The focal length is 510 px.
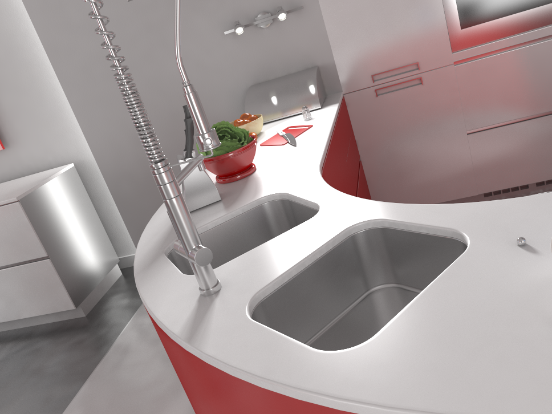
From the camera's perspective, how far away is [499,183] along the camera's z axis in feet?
9.41

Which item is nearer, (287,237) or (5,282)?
(287,237)

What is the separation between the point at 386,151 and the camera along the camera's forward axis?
291cm

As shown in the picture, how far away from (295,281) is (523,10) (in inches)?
84.6

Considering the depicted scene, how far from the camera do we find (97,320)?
3.18 metres

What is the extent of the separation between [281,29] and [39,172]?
6.60 feet

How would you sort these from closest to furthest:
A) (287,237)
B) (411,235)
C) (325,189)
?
1. (411,235)
2. (287,237)
3. (325,189)

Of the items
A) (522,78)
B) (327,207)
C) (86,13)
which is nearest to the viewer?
(327,207)

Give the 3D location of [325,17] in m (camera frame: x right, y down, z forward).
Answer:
(0.27, -1.00, 2.68)

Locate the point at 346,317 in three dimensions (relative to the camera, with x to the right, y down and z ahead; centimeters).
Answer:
(17, 26, 119)

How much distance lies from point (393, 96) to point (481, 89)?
1.50 feet

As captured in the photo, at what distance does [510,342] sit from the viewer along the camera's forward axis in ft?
2.31

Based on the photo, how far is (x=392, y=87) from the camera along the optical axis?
2.77m

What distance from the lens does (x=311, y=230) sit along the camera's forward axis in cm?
125

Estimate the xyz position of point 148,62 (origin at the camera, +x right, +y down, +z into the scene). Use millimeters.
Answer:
(-745, -845, 2955)

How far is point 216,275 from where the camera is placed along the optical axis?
119 cm

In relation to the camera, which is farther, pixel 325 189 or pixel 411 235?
pixel 325 189

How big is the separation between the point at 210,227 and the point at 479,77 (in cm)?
186

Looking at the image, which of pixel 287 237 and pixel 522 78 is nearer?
pixel 287 237

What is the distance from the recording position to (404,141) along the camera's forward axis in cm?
287

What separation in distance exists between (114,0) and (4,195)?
1359 mm

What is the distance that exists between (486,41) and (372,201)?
1746 mm

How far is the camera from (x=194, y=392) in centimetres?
111
